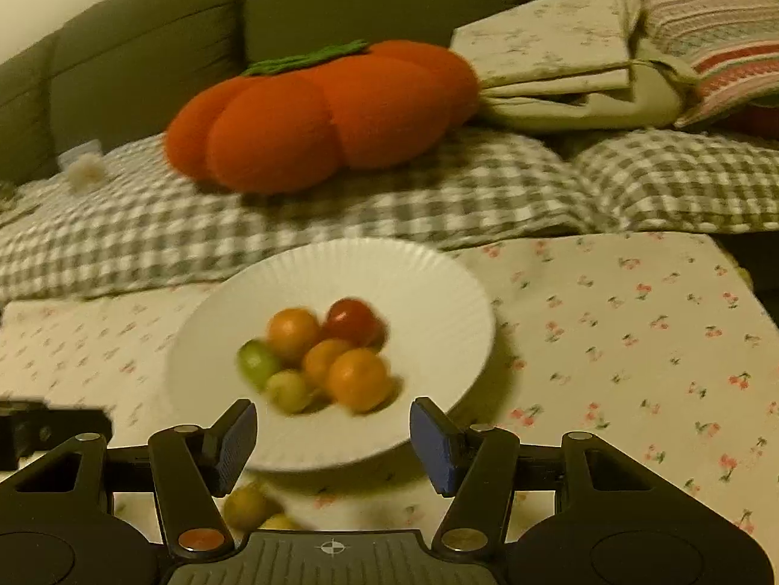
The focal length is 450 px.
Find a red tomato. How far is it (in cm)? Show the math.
Pixel: (351, 320)
Edges: (327, 313), (382, 330)
Apparent size = sqrt((382 - 327)^2 + (330 - 313)^2) = 58 px
Real size: about 3.9 cm
Depth = focal length * real size / apparent size = 450 * 3.9 / 58 = 30.3 cm
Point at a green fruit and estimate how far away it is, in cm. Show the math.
Pixel: (258, 363)
Edges: (244, 376), (270, 350)
Apparent size = sqrt((270 - 244)^2 + (376 - 350)^2) = 37 px
Real size: about 2.4 cm
Depth = focal length * real size / apparent size = 450 * 2.4 / 37 = 29.2 cm
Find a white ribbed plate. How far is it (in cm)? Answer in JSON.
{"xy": [435, 306], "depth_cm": 29.7}
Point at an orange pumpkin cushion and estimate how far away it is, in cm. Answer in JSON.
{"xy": [371, 110], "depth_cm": 36.7}
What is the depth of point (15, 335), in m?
0.45
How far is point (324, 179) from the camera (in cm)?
43.8
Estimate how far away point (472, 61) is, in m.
0.56
